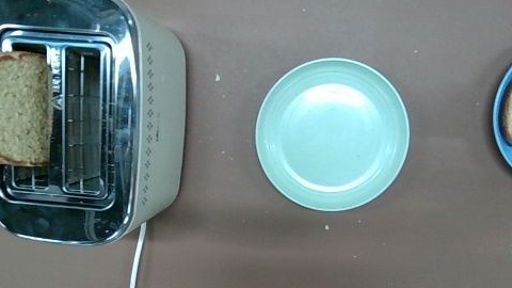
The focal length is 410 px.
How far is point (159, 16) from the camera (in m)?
0.556
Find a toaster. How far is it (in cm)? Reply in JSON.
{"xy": [111, 174], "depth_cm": 40.6}
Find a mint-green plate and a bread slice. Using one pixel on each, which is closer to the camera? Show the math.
Mint-green plate: at (332, 129), depth: about 55.7 cm
Bread slice: at (8, 83), depth: about 36.8 cm
Compare the depths: 36.8 < 55.7
Answer: bread slice
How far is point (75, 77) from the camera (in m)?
0.407
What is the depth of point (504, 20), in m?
0.531
